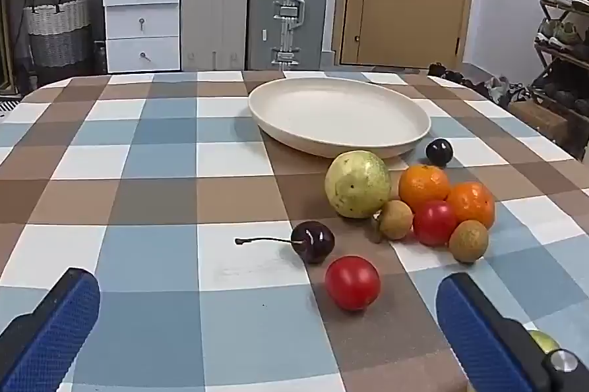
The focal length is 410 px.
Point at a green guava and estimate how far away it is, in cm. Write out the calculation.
Location: (357, 184)
Edge pixels: (358, 150), (358, 219)
Size in pixels = 219 - 150 = 69 px
Physical size ≈ 4.8 cm
Distance from the camera = focal length × physical size / size in pixels = 410 × 4.8 / 69 = 28.5 cm
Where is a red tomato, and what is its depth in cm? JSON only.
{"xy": [351, 282], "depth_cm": 20.8}
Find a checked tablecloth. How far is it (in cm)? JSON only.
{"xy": [173, 334], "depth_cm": 19.8}
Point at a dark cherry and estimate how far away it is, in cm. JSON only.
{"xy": [312, 242], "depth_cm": 24.6}
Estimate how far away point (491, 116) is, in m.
0.515
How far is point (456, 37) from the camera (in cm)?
259.1
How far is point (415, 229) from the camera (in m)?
0.267
